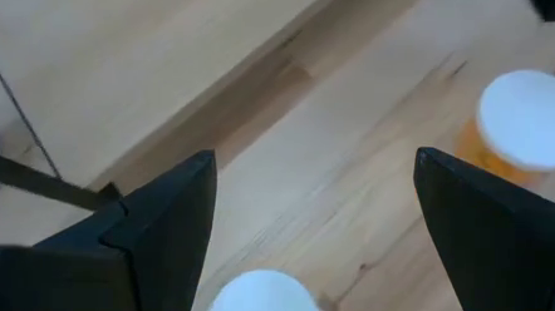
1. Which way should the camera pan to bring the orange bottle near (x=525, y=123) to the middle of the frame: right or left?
Right
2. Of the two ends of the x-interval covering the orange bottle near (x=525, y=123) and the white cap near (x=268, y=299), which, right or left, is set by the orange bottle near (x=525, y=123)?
Right
